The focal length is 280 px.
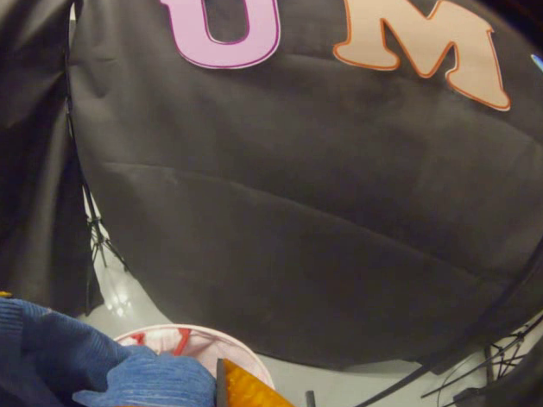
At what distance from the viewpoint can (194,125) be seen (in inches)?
21.59

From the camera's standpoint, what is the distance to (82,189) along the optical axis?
2.106ft

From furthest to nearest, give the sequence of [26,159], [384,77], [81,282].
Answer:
[81,282] → [26,159] → [384,77]

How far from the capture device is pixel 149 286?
2.438 ft

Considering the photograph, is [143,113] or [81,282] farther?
[81,282]

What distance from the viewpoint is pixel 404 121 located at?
1.406 feet

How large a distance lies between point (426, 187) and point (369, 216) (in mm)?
133

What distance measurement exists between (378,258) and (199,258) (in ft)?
1.377

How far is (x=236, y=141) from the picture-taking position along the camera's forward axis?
0.540 meters

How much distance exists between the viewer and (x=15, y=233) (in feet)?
1.546

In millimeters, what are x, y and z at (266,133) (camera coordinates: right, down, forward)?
(-4, -154, 518)

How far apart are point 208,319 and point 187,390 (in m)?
0.722

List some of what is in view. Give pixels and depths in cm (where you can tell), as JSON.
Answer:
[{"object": "garment", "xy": [47, 349]}, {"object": "hamper", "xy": [168, 336], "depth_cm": 38.9}]

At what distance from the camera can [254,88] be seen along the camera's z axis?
0.491 meters

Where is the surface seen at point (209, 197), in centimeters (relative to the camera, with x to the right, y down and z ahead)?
(-13.4, -1.7, 58.8)

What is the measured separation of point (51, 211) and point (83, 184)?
0.454ft

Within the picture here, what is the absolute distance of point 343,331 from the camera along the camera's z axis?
0.616 m

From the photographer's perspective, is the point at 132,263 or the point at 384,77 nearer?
the point at 384,77
